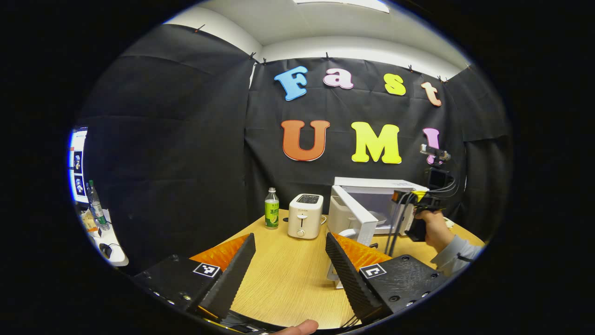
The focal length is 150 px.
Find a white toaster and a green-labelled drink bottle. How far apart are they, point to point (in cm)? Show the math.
White toaster: pixel (307, 203), depth ~ 54.4 cm
Green-labelled drink bottle: pixel (271, 200), depth ~ 56.9 cm
Offset in the image plane ~ 13.7 cm
Depth offset = 56.9 - 54.4 = 2.5 cm
Total distance = sqrt(offset in the image plane**2 + depth offset**2) = sqrt(13.7**2 + 2.5**2) = 13.9 cm
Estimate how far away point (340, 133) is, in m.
0.86
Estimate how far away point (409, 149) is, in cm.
75.5
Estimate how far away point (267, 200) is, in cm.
57.3
